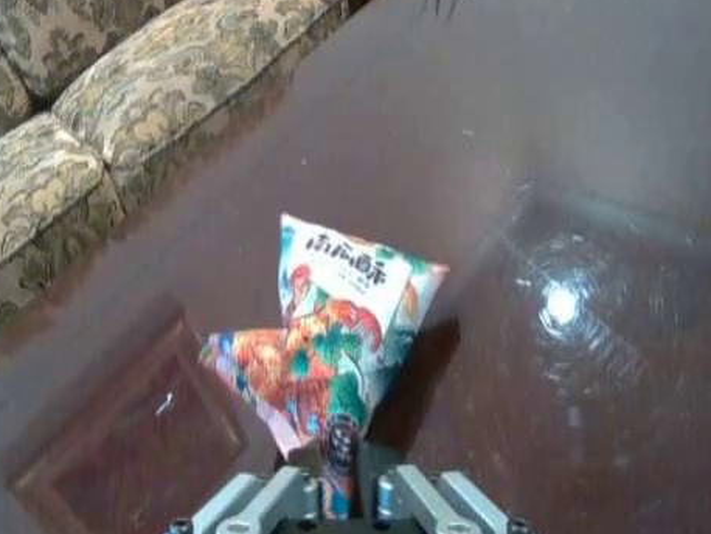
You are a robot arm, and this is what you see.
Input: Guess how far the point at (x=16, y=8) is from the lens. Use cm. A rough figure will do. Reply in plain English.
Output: The point at (x=16, y=8) sits 112 centimetres from the camera.
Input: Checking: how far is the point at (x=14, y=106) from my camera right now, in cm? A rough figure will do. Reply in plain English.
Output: The camera sees the point at (x=14, y=106) at a depth of 114 centimetres.
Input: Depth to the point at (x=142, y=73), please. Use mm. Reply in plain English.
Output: The distance between the lens and the point at (x=142, y=73) is 958 millimetres.
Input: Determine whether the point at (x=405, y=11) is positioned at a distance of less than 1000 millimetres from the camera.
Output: Yes
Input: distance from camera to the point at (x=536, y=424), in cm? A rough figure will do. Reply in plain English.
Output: Along the camera's viewing axis, the point at (x=536, y=424) is 22 centimetres out.
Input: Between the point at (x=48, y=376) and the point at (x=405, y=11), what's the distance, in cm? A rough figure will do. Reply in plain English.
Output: Between the point at (x=48, y=376) and the point at (x=405, y=11), the distance is 46 centimetres.
